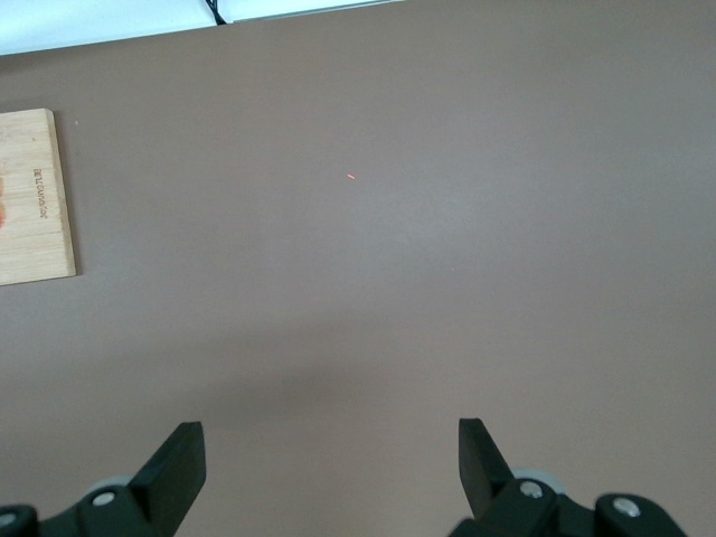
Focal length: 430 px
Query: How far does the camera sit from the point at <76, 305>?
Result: 0.622 m
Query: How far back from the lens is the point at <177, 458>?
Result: 0.127 m
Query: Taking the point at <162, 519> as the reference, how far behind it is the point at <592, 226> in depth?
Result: 0.492 m
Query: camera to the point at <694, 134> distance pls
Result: 0.608 m
